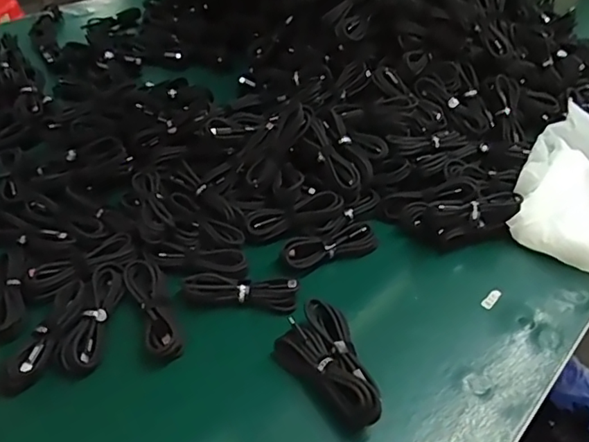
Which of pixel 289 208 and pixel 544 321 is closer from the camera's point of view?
pixel 544 321

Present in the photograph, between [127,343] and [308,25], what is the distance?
0.523 metres

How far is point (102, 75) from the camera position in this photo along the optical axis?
0.804 m

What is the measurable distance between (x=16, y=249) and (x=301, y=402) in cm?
32.4

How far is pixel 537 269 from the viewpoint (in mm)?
595

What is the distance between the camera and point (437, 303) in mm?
558

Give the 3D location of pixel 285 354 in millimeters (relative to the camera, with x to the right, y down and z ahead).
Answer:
(-8, 117, 478)

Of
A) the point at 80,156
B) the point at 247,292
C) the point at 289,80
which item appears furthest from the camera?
the point at 289,80

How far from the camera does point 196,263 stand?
548mm

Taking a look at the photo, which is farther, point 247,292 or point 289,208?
point 289,208

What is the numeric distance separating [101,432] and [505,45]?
690 millimetres

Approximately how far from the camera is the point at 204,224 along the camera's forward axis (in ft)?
1.914

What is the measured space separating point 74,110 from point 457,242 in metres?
0.491

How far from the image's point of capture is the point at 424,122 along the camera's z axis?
0.700 meters

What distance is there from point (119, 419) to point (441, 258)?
36.6cm

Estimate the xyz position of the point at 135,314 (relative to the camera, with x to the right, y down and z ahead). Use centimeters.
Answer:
(-15.1, 8.9, 52.0)

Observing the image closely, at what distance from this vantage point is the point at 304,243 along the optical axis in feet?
1.890

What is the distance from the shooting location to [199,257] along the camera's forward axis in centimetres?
54.9

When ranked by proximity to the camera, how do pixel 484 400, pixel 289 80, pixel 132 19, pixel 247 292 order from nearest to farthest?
pixel 484 400
pixel 247 292
pixel 289 80
pixel 132 19

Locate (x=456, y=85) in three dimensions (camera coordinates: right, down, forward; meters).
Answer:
(0.219, -0.183, 0.738)

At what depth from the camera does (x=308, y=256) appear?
0.581m

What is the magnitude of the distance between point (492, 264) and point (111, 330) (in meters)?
0.404

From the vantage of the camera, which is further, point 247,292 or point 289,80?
point 289,80
